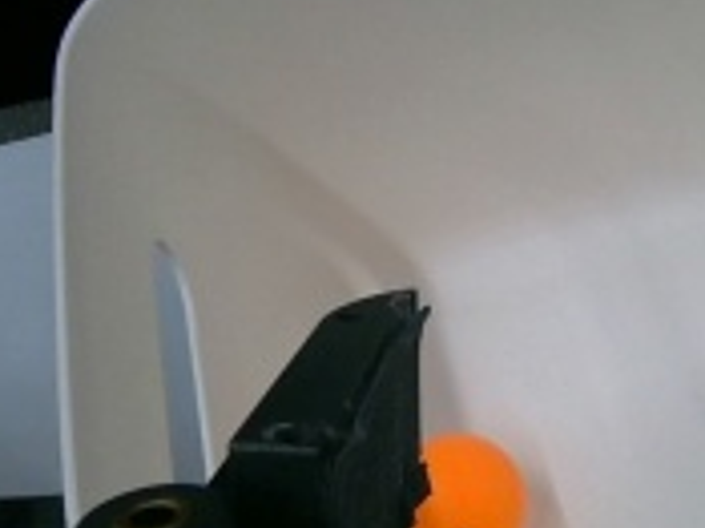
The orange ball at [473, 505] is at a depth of 256 mm.
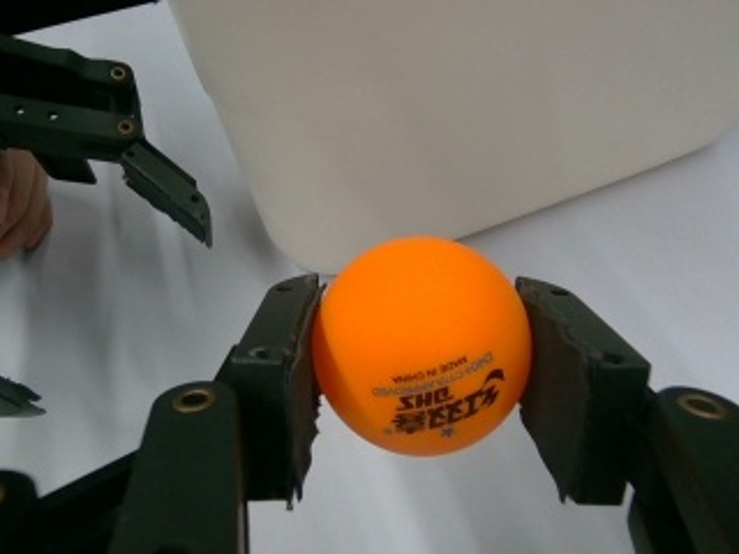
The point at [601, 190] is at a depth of 254 mm.
